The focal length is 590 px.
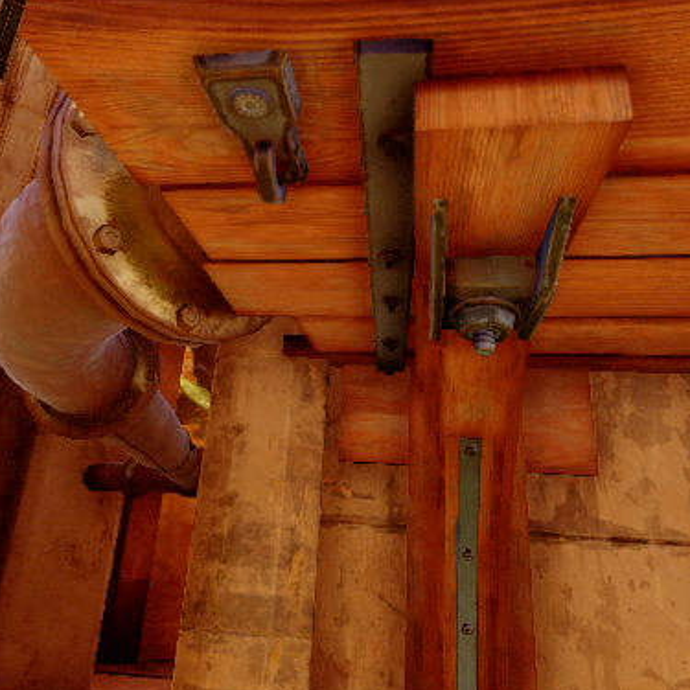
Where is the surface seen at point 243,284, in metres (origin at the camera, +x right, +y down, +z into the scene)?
(-0.22, -0.13, 1.24)

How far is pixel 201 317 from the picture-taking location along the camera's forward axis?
1.37 meters

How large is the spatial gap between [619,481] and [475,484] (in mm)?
620

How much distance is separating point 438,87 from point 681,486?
143cm

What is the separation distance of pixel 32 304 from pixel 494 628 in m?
1.45

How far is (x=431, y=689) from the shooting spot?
142cm

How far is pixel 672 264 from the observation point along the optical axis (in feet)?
3.49

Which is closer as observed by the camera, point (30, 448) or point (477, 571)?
point (477, 571)

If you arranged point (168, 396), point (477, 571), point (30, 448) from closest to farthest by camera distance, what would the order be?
point (477, 571) < point (30, 448) < point (168, 396)

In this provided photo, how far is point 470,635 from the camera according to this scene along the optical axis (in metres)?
1.34

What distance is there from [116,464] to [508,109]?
11.5 metres

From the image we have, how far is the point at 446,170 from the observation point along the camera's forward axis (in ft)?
2.21

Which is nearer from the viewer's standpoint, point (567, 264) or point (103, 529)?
point (567, 264)

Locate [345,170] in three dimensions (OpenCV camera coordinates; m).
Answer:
(0.00, -0.25, 0.83)

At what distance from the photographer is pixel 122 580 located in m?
15.3

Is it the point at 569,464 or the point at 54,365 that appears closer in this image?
the point at 569,464

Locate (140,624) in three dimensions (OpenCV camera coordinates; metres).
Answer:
(-5.23, 7.04, 15.35)

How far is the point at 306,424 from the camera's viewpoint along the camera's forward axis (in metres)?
1.70

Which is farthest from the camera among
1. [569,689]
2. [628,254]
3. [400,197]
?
[569,689]

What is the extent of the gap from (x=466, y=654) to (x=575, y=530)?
480 mm

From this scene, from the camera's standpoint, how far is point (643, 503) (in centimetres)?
162

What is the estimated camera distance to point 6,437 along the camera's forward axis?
1105cm

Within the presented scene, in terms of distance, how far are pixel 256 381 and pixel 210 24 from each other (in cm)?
123
